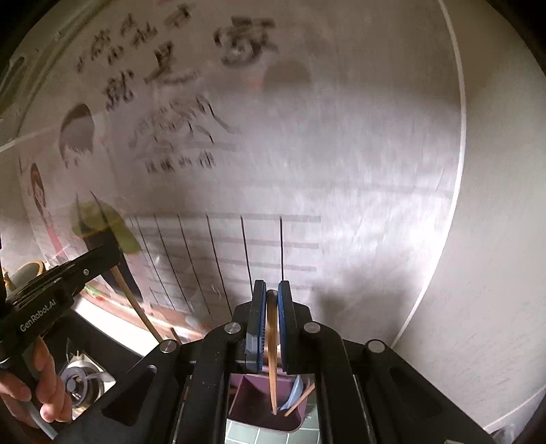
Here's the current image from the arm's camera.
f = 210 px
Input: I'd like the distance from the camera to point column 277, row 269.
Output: 9.4 inches
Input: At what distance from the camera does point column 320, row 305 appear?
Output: 10.1 inches
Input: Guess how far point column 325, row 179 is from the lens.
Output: 7.1 inches
